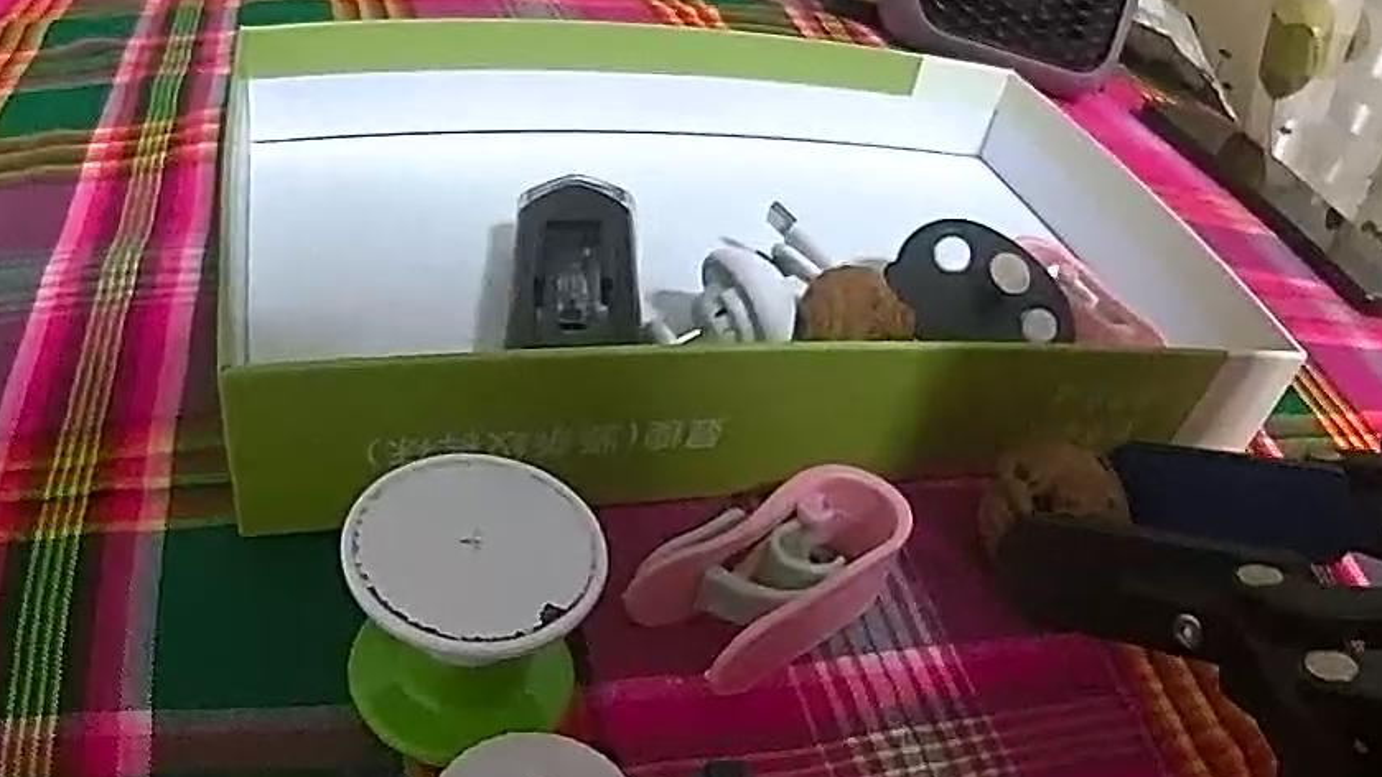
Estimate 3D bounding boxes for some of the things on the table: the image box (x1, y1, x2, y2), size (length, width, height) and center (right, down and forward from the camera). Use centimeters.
- pink clip: [623, 466, 914, 695]; [4.9, 2.5, 1.8]; [1.6, 3.2, 16.2] cm

